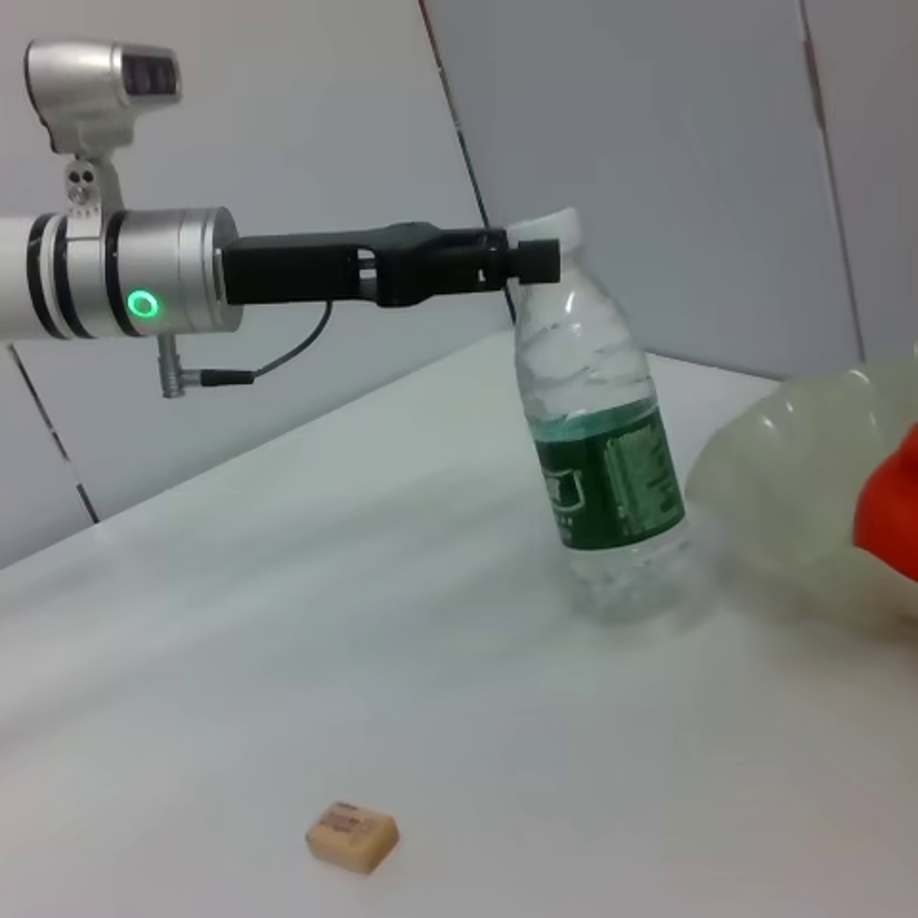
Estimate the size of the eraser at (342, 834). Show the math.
Actual size ≈ 3.6 cm
Edge pixels: (313, 825), (393, 850)
Apparent size = √((393 - 313)² + (850 - 825)²) = 84 px
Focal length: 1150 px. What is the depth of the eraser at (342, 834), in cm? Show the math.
Depth = focal length · actual size / apparent size = 1150 · 3.6 / 84 = 49.3 cm
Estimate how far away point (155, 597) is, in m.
0.761
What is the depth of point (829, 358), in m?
0.715
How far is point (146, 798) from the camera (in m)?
0.560
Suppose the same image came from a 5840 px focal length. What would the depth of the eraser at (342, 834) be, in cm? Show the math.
Depth = focal length · actual size / apparent size = 5840 · 3.6 / 84 = 250.3 cm
